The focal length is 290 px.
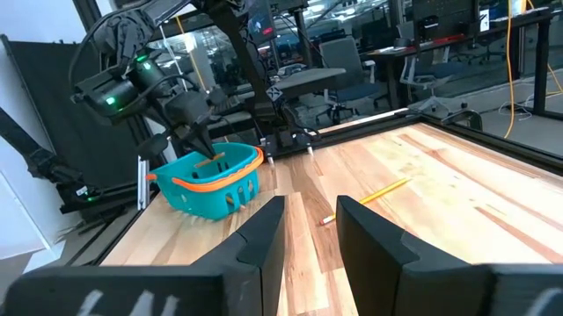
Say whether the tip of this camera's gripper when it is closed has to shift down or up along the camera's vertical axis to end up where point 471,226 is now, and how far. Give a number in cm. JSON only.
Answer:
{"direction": "down", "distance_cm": 6.6}

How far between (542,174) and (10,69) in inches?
131.34

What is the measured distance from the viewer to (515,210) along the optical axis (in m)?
0.359

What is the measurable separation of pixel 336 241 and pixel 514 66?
4.245 metres

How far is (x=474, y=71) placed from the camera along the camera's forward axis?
355.4cm

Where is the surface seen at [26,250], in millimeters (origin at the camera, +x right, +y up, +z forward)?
(-2378, -847, 2583)

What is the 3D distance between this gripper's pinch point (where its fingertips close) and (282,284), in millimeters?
265

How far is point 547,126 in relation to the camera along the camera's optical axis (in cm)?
245.9

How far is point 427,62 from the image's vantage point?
133.67 inches

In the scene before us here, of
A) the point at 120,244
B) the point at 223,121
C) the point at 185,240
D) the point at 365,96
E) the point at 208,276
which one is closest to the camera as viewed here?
the point at 208,276

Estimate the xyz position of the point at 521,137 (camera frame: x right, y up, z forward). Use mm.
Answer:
(2012, 181, 2410)

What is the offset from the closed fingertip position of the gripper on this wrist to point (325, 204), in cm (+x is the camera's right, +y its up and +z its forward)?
(5.6, -6.0, 37.9)

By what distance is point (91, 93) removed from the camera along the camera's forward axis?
15.72 inches

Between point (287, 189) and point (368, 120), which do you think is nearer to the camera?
point (287, 189)

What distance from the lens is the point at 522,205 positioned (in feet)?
1.190

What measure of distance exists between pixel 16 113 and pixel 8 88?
20.7cm

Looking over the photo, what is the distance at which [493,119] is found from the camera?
2914 mm

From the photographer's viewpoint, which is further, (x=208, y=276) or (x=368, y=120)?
(x=368, y=120)

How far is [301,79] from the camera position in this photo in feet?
4.240

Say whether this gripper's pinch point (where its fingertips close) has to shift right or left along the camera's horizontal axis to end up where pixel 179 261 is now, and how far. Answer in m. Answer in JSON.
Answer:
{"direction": "left", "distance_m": 0.174}

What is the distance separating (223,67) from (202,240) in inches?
127.94

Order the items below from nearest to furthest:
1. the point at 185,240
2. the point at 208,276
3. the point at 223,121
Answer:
1. the point at 208,276
2. the point at 185,240
3. the point at 223,121

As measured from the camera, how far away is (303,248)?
39.2cm

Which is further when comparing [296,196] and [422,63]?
[422,63]

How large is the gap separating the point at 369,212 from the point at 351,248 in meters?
0.012

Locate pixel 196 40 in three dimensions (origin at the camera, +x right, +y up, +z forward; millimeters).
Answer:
(-1038, 1368, 3287)

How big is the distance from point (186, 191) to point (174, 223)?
0.093 meters
